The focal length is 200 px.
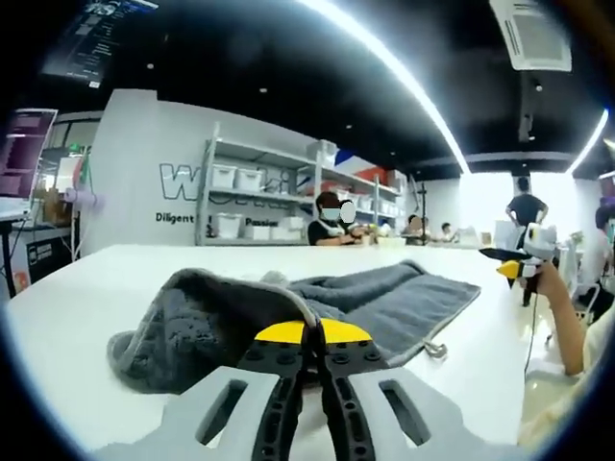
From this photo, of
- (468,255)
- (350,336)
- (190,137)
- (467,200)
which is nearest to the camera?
(350,336)

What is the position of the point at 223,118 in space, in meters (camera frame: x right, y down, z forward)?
(-1.311, -1.665, 2.512)

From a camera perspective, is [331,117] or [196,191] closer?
[196,191]

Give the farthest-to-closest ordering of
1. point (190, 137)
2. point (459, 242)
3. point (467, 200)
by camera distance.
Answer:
point (467, 200) → point (459, 242) → point (190, 137)

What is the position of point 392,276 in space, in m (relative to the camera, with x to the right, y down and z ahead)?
(0.175, 0.099, 0.408)

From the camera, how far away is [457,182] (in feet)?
15.891

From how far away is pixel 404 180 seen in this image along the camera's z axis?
16.317 ft

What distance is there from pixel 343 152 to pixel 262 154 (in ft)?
7.393

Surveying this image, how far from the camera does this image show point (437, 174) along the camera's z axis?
16.704 ft

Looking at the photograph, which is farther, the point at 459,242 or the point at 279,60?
the point at 459,242

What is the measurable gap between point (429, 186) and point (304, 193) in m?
4.528

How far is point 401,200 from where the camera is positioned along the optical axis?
5.100m

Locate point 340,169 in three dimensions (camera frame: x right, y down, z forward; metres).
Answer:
(0.618, -1.278, 4.142)

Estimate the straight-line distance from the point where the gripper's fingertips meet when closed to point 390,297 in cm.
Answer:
27.6

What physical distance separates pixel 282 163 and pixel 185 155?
144.7cm

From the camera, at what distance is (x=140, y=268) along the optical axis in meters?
0.379

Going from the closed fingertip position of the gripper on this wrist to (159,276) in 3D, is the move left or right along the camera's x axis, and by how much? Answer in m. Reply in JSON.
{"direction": "left", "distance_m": 0.335}

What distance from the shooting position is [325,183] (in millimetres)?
3771

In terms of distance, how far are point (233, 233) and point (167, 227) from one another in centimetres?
92.8

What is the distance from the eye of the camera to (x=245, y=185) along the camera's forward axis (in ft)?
7.266

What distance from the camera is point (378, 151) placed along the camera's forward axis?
4174 millimetres

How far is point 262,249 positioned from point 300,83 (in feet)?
7.704

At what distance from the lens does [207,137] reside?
93.87 inches

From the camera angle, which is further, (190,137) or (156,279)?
(190,137)

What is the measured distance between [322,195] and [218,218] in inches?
47.79

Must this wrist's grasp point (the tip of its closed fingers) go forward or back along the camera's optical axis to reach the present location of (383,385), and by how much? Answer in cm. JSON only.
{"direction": "back", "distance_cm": 6.9}

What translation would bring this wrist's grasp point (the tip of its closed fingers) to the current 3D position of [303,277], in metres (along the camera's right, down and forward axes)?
(-0.018, 0.067, 0.376)
